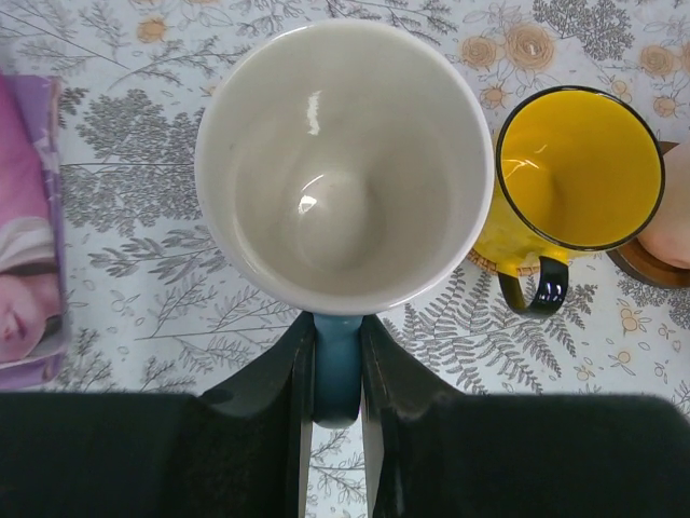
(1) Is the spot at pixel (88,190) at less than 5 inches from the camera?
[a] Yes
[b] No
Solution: [b]
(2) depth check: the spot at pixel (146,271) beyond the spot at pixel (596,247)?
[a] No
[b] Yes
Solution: [b]
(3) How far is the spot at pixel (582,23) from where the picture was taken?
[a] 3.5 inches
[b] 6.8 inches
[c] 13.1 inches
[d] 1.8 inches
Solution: [c]
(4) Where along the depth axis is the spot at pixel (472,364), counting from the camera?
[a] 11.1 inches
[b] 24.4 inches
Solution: [a]
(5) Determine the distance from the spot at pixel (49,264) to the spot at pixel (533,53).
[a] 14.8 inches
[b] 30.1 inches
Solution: [a]
